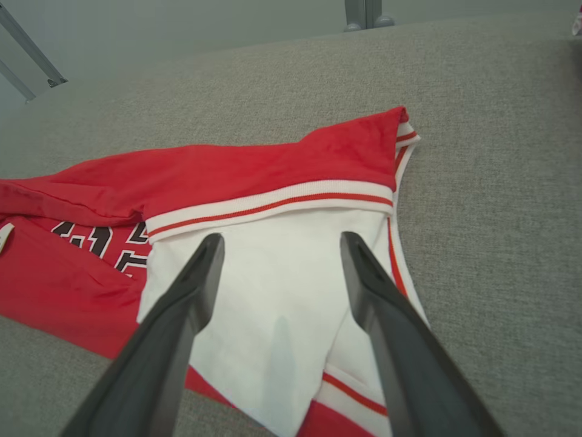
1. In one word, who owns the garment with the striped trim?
Unknown
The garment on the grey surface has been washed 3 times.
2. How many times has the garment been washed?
3 times
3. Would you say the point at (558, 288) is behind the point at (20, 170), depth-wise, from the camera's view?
No
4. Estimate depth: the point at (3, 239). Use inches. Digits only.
9.6
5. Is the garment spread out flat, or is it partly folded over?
Partly folded over
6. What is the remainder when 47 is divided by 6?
The remainder is 5, because 6 times 7 is 42.
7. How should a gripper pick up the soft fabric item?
Pinch a raised fold or edge gently and lift slowly so the fabric doesn't snag.
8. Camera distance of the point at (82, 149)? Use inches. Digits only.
12.6
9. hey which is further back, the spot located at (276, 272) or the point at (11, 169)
point at (11, 169)
